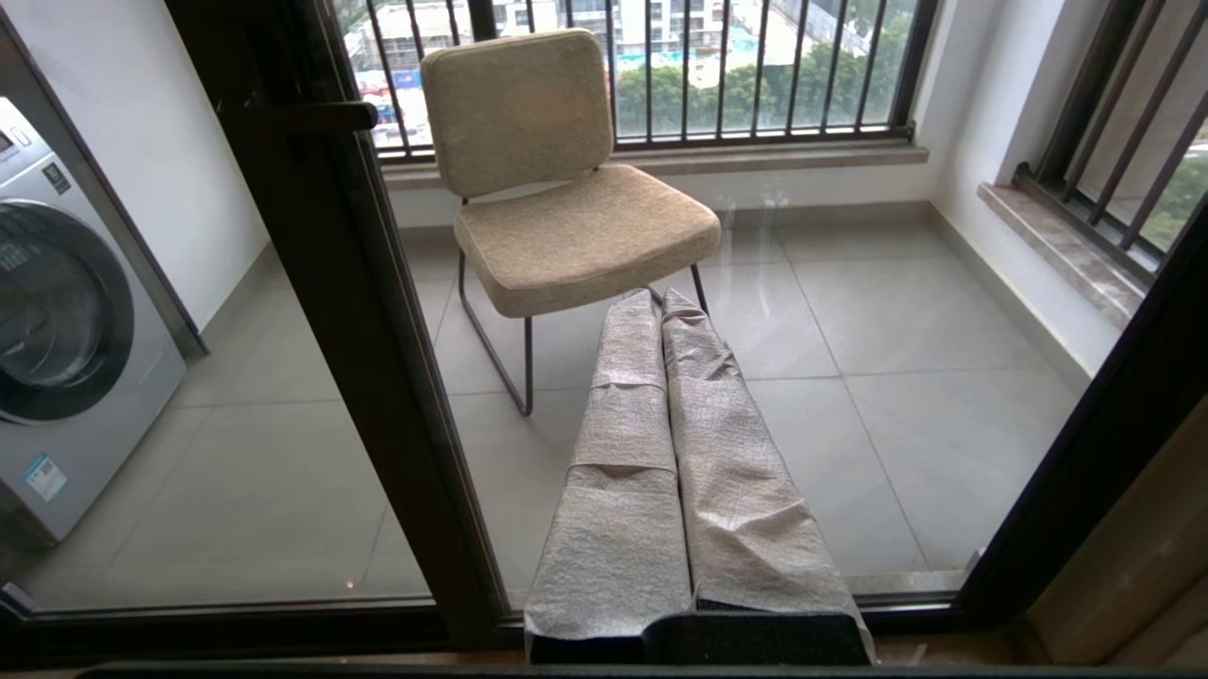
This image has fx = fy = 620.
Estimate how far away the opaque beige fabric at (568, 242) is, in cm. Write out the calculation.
Real span ≈ 61.8 cm
Edges: (473, 268), (704, 206)
Span in the image = √((704 − 473)² + (268 − 206)²) = 239 px
Distance from the camera = focal length × real span ÷ span in the image = 620 × 61.8 ÷ 239 = 160.3 cm
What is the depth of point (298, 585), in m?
1.324
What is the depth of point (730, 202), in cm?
225.6
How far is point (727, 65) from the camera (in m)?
2.047
